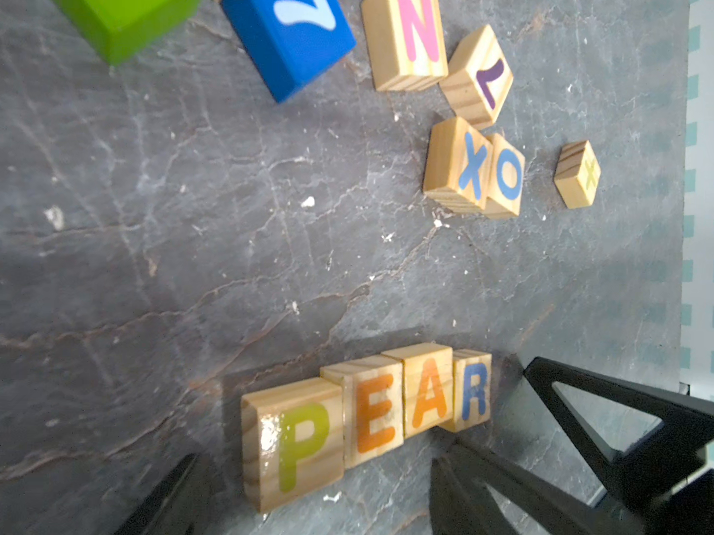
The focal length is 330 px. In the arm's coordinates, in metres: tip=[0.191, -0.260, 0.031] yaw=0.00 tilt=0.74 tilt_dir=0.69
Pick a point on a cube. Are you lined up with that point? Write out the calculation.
Cube: pixel (401, 23)
Going straight down, the gripper lands at: (302, 464)
Error right in the image ≈ 0.042 m
Error up in the image ≈ 0.139 m
Image right, in the arm's axes = (cos(yaw), sin(yaw)) = (cos(0.00), sin(0.00)) = (1.000, 0.000)
Image up, in the arm's axes = (-sin(yaw), cos(yaw)) = (0.000, 1.000)
Move = error right × image right + error up × image up = 0.042 × (1.000, 0.000) + 0.139 × (0.000, 1.000) = (0.042, 0.139) m
Target = tip + move = (0.191, -0.260) + (0.042, 0.139) = (0.233, -0.121) m
Distance to move = √(0.042² + 0.139²) = 0.145 m
Lined up (within 0.02 m)? 0.145 ≥ 0.02, so no
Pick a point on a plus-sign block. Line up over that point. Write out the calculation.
Plus-sign block: pixel (579, 169)
Going straight down, the gripper lands at: (302, 464)
Error right in the image ≈ 0.207 m
Error up in the image ≈ 0.118 m
Image right, in the arm's axes = (cos(yaw), sin(yaw)) = (cos(0.00), sin(0.00)) = (1.000, 0.000)
Image up, in the arm's axes = (-sin(yaw), cos(yaw)) = (0.000, 1.000)
Move = error right × image right + error up × image up = 0.207 × (1.000, 0.000) + 0.118 × (0.000, 1.000) = (0.207, 0.118) m
Target = tip + move = (0.191, -0.260) + (0.207, 0.118) = (0.398, -0.142) m
Distance to move = √(0.207² + 0.118²) = 0.238 m
Lined up before moving (within 0.02 m)? 0.238 ≥ 0.02, so no
